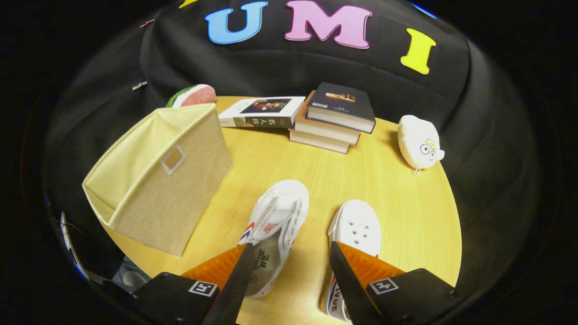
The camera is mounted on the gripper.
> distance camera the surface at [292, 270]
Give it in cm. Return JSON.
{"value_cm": 21.9}
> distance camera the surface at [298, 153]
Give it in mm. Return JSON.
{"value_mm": 435}
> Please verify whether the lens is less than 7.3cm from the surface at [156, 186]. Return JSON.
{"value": false}
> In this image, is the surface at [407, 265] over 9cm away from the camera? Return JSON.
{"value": true}
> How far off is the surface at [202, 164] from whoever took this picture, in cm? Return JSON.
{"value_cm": 27.9}
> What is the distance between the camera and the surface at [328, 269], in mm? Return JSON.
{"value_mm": 220}
